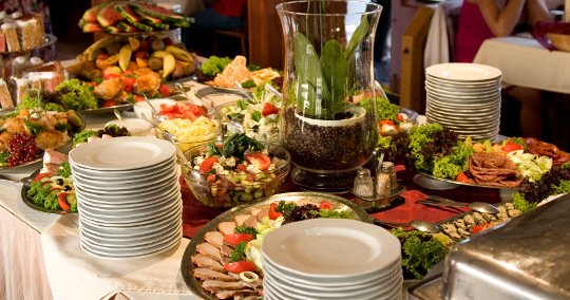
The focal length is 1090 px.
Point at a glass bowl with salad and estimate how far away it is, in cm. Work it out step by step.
Location: (235, 171)
Endpoints: (184, 176), (289, 165)
Apparent size = sqrt((289 - 184)^2 + (176 - 165)^2) = 106 px
True size: about 25.2 cm
Distance = focal length * true size / apparent size = 1090 * 25.2 / 106 = 259.1 cm
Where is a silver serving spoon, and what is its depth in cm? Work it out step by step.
Location: (459, 204)
Endpoints: (416, 202), (498, 210)
Apparent size = sqrt((498 - 416)^2 + (210 - 202)^2) = 82 px
True size: about 18.7 cm
Distance = focal length * true size / apparent size = 1090 * 18.7 / 82 = 248.6 cm
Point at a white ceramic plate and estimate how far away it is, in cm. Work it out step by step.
Location: (330, 247)
Endpoints: (261, 247), (399, 248)
Apparent size = sqrt((399 - 261)^2 + (248 - 247)^2) = 138 px
True size: about 25.0 cm
Distance = focal length * true size / apparent size = 1090 * 25.0 / 138 = 197.5 cm
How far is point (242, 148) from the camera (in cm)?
264.8
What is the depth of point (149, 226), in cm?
235.4
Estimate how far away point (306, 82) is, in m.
2.605
